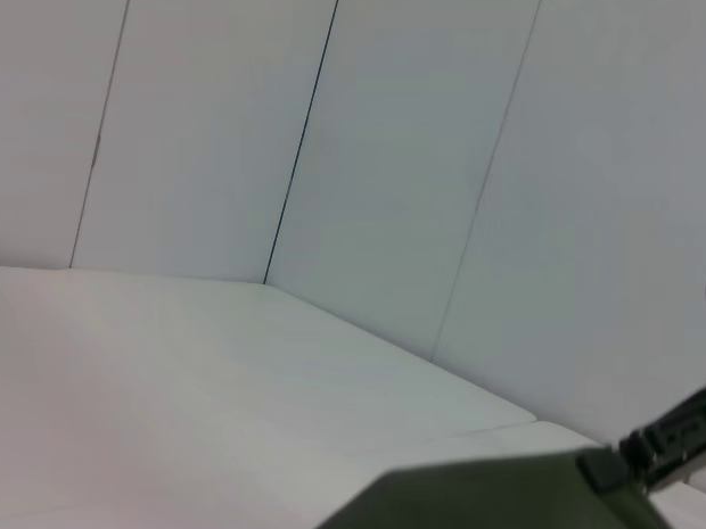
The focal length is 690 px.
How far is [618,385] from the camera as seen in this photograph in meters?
0.895

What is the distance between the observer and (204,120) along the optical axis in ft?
3.623

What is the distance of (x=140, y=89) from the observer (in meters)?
1.006

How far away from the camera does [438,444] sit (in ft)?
2.381

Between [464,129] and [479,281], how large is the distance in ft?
0.784

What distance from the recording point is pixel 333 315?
1207mm

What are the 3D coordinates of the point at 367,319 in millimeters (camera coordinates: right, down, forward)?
(24, 92, 1165)

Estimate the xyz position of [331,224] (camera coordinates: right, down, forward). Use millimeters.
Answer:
(-37, -71, 1227)

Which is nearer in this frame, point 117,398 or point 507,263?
point 117,398

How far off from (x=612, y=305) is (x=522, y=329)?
130 mm

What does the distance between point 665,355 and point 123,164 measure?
0.781 m

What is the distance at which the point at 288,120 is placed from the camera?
4.063 feet

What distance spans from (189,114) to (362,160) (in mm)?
298

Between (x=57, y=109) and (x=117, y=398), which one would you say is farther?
(x=57, y=109)

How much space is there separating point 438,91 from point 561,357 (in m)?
0.458

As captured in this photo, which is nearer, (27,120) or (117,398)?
(117,398)

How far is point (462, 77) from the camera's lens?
3.559 feet

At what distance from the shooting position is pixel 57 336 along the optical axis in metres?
0.720

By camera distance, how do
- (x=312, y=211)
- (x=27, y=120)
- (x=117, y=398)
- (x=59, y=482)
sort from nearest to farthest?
(x=59, y=482) → (x=117, y=398) → (x=27, y=120) → (x=312, y=211)

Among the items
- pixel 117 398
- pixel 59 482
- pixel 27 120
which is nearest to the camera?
pixel 59 482

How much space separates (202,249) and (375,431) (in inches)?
22.81

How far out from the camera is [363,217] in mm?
1184

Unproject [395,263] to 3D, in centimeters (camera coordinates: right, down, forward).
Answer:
(7.0, -0.2, 113.7)
